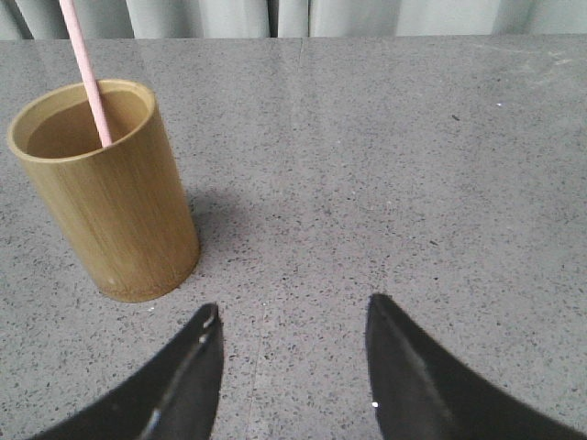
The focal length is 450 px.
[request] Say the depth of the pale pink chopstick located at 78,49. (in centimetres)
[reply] 25.8 cm
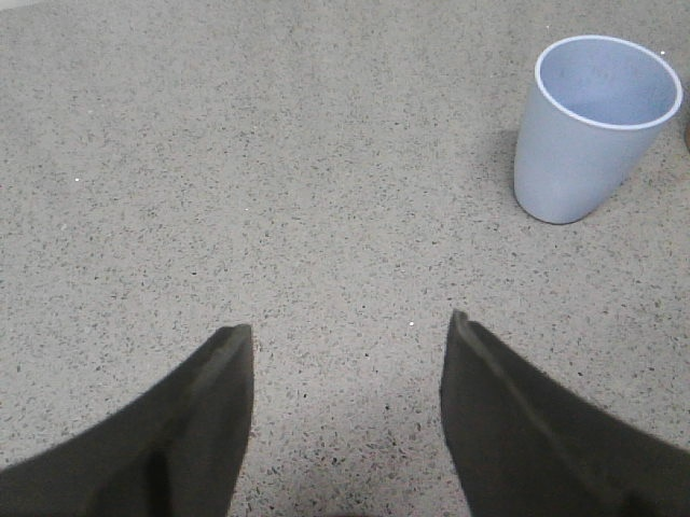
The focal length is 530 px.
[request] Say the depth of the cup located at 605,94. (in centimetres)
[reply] 33.8 cm
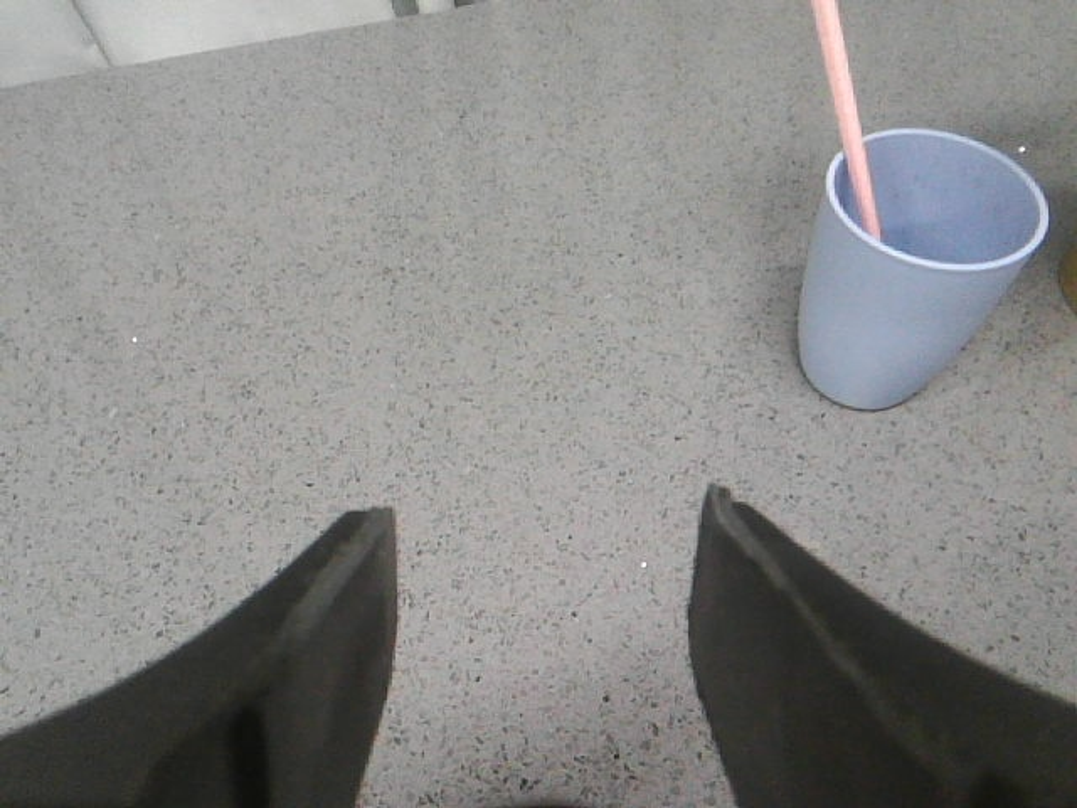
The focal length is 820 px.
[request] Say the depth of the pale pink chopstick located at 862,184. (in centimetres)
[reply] 32.3 cm
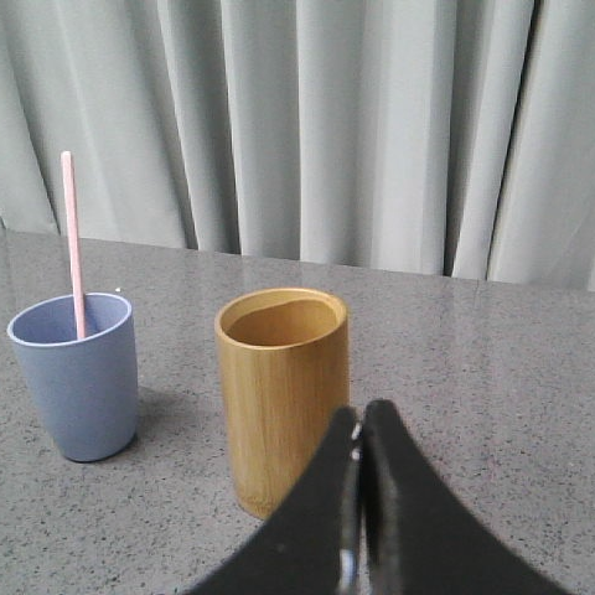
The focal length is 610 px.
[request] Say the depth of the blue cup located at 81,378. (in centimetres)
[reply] 40.2 cm
